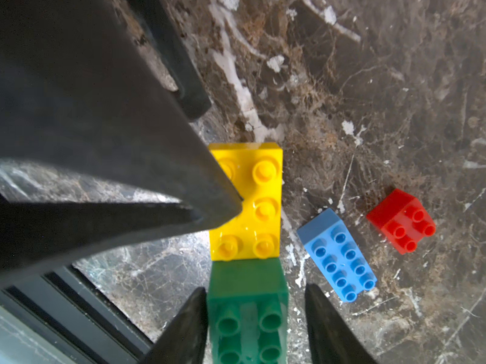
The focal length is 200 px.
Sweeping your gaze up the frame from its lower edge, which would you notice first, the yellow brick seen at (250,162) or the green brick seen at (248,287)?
the green brick

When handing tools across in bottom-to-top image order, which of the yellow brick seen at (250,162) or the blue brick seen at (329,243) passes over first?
the blue brick

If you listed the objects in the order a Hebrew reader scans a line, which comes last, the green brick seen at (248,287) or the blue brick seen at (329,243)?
the green brick

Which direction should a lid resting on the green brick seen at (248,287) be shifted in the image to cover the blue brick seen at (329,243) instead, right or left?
right

